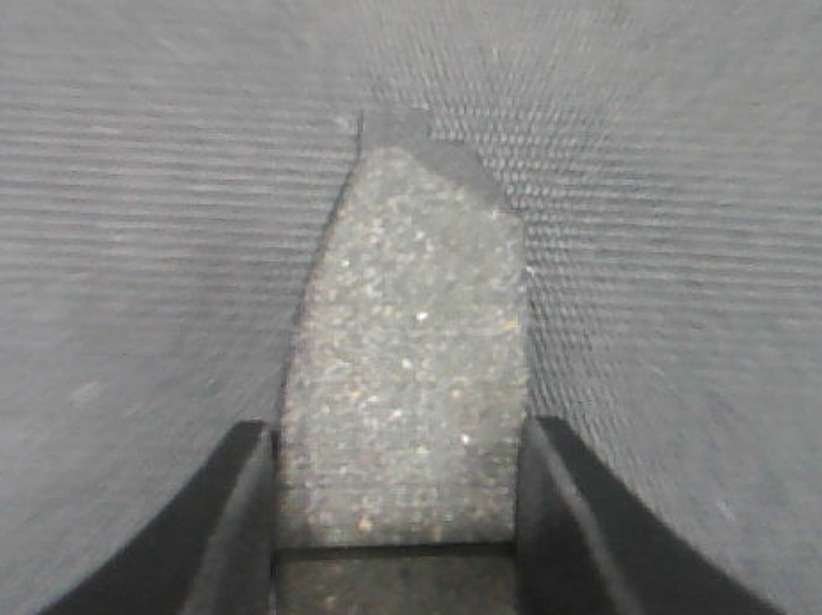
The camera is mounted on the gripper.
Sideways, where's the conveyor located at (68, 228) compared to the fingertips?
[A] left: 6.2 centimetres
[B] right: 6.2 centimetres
A
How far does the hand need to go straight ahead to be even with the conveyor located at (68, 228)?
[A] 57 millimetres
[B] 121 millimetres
A
